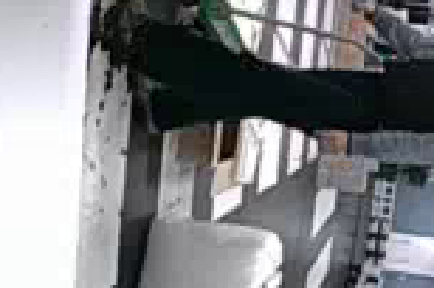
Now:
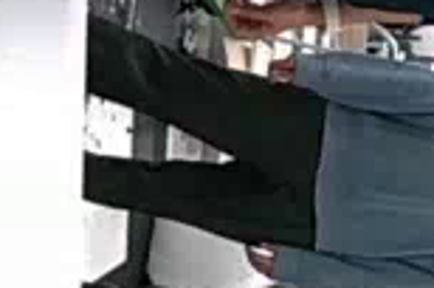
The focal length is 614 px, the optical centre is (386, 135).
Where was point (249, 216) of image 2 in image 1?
moved
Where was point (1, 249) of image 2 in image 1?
out of view
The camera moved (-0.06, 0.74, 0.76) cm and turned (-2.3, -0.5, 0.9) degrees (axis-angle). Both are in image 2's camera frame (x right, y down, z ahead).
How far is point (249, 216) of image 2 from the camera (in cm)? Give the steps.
In image 1: it moved, so can't triangulate
Estimated depth ≈ 143.1 cm
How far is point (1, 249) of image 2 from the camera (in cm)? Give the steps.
In image 1: out of view, so can't triangulate
Estimated depth ≈ 47.2 cm
